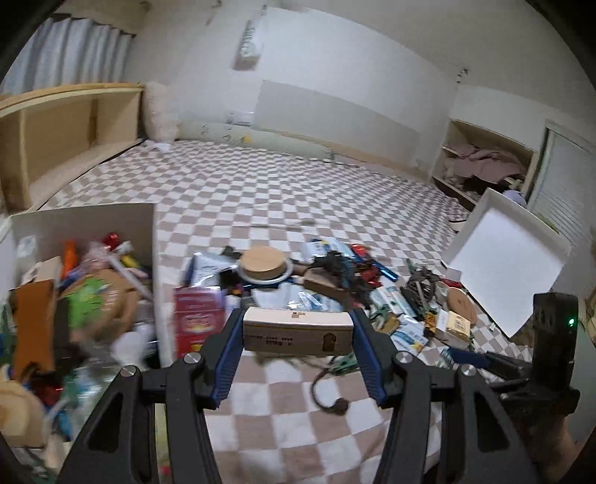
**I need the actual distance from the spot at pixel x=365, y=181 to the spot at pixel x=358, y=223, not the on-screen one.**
54.0 centimeters or so.

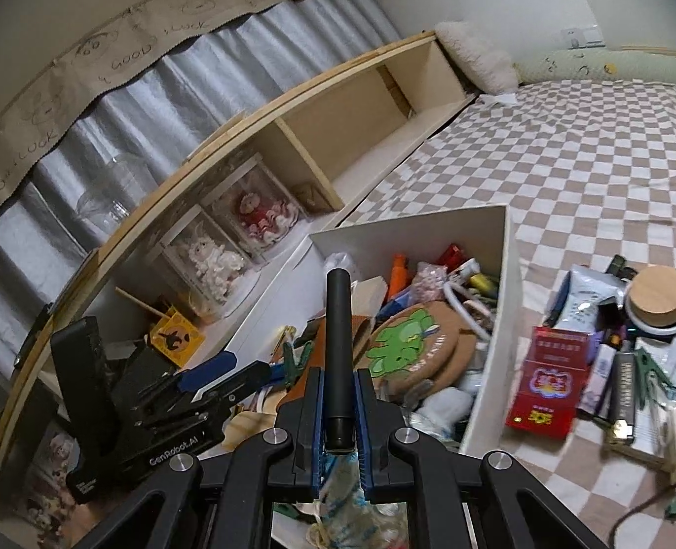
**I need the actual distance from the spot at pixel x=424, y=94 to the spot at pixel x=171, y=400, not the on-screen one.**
120.4 centimeters or so.

